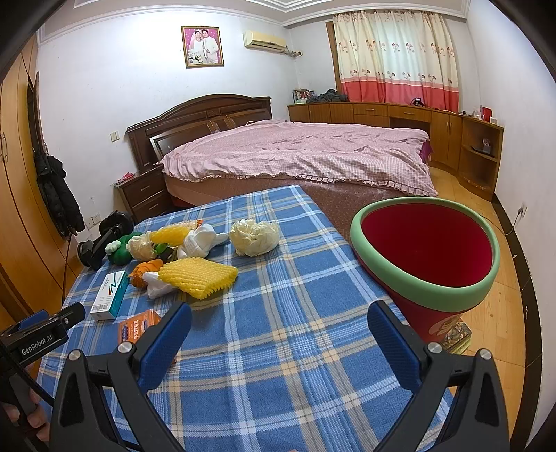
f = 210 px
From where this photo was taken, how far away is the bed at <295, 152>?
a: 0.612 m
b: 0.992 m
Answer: b
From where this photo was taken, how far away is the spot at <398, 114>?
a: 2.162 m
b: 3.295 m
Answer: a
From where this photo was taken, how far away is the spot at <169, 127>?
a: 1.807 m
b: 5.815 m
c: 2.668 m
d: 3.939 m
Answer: a
